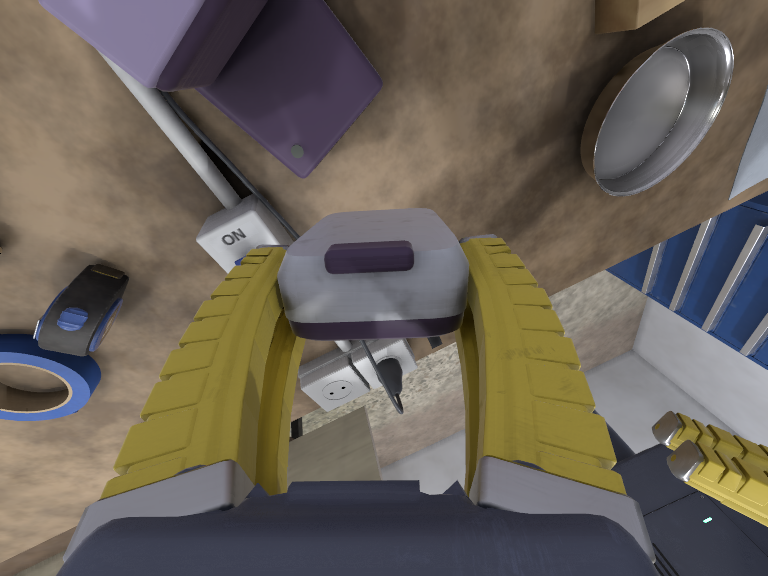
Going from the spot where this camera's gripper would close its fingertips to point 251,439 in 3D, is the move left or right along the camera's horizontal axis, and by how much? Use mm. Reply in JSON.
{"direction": "left", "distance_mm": 29}

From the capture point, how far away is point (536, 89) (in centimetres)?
29.0

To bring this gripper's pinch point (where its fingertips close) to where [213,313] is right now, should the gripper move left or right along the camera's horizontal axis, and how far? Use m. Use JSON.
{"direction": "left", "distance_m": 0.053}

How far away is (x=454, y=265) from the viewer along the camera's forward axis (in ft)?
0.34

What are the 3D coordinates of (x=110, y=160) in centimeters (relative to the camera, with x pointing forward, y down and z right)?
(23.7, -10.3, -22.2)

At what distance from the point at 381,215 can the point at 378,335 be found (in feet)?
0.30

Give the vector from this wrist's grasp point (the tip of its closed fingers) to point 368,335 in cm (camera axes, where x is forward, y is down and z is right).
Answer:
(-3.2, 2.1, -0.3)

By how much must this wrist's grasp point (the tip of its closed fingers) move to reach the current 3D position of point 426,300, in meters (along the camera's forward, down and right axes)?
(-0.040, 0.007, 0.019)

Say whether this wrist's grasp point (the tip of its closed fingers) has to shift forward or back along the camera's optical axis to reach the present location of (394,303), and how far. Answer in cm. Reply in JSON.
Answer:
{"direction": "back", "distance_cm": 3.9}

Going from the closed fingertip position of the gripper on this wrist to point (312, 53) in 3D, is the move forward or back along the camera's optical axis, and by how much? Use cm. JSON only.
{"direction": "forward", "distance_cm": 6.1}

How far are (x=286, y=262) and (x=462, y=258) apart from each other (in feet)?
0.22

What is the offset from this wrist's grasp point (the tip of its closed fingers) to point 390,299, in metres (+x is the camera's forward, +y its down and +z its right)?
(-0.040, 0.007, 0.006)

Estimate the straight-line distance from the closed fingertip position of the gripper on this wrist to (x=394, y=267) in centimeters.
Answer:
4.6

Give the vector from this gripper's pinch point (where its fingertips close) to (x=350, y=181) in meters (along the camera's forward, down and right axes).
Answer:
(0.148, -0.105, -0.031)

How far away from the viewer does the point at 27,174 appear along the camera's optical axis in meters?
0.23

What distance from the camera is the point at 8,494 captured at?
0.43m

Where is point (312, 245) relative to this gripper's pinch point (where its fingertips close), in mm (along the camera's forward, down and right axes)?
(-26, -15, -27)

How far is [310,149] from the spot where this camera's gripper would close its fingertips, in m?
0.16

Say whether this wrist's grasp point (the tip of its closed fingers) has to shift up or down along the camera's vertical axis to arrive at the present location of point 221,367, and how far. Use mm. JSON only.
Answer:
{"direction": "down", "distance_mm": 24}

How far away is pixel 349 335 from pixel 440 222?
0.08m
